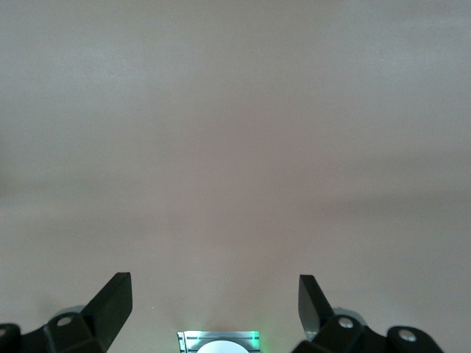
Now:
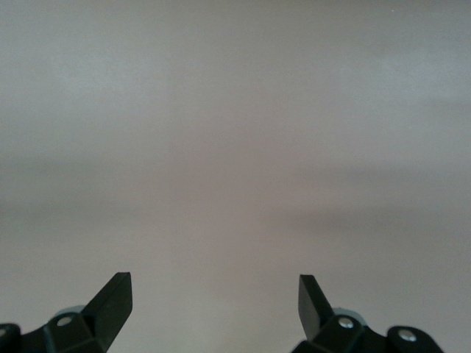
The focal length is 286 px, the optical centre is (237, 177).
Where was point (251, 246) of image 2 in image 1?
[238, 195]
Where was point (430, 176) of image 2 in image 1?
[407, 107]
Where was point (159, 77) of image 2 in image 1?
[132, 40]
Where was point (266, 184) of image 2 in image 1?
[244, 132]
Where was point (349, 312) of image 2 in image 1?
on the gripper
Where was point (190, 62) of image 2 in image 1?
[158, 22]
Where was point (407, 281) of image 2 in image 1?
[395, 217]
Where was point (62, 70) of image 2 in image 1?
[45, 45]
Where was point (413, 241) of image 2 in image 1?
[397, 176]
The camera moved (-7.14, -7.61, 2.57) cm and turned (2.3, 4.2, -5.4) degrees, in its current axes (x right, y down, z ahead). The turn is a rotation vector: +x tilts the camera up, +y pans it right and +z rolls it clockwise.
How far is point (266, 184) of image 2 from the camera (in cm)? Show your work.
Match in image 1: (244, 132)
Lens distortion: small
Without the rotation = (244, 132) rotated by (-2.3, -4.2, 5.4) degrees = (227, 144)
Disparity in y = 144 - 184 = -40 px
Pixels from centre = 144 - 177 = -33 px
Depth = (focal length * move down - pixels from centre * move ahead) / disparity = (286 * (-7.61) - (-33) * 2.57) / (-40) = (-2176.46 - (-84.81)) / (-40) = -2091.65 / (-40) = 52.3 cm
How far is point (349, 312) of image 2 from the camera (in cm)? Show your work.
Match in image 1: it moves with the camera, so can't triangulate
Estimated depth ~ 57.0 cm
